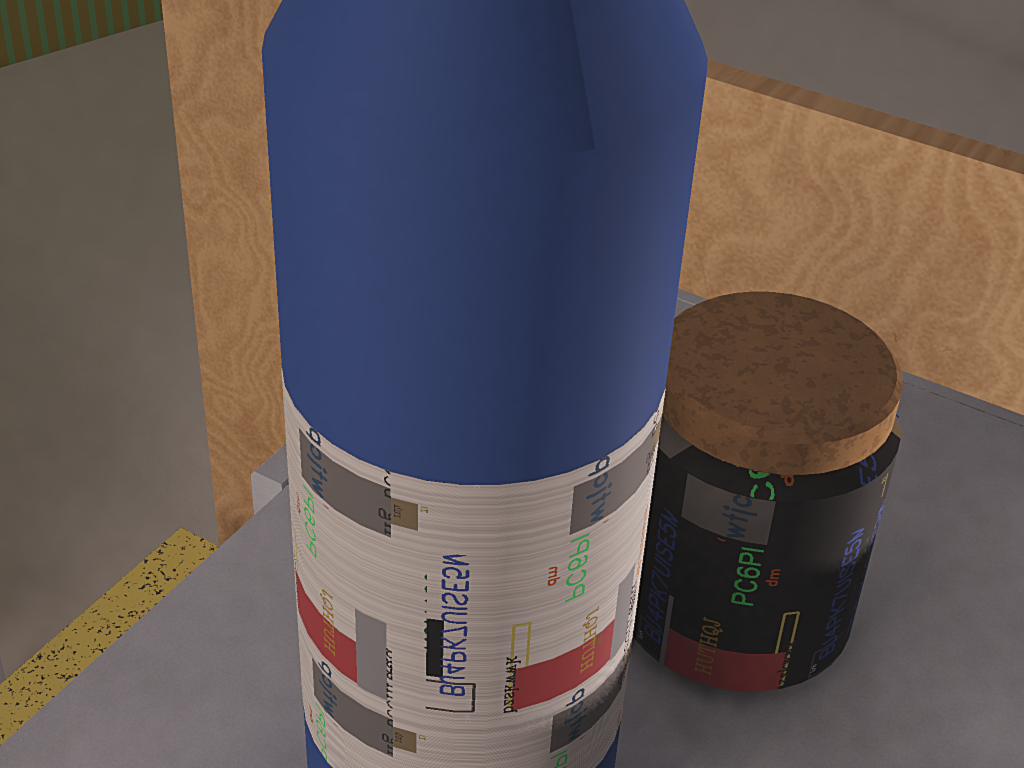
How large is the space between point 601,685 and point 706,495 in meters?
0.072

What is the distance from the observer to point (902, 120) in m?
0.821

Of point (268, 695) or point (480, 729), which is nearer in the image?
point (480, 729)

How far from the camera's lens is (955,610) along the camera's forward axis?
0.513m

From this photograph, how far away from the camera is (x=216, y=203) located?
112.4cm

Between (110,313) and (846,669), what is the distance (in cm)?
272.1

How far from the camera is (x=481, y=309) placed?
0.294 m

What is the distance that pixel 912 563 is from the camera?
53.0cm

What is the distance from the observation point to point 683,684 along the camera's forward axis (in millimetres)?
483

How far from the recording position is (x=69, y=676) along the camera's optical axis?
3.772 feet

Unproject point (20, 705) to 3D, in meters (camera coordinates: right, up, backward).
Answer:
(-0.357, -0.233, -1.127)

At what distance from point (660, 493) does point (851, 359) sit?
0.067 meters

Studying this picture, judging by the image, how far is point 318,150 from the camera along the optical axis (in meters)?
0.286

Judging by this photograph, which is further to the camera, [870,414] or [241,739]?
[241,739]

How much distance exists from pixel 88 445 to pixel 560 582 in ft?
8.251

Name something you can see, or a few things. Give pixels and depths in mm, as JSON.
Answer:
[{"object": "jar", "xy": [765, 489], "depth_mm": 426}]

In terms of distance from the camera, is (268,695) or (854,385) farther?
(268,695)

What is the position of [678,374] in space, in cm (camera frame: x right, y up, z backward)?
(4.7, 0.3, -43.5)
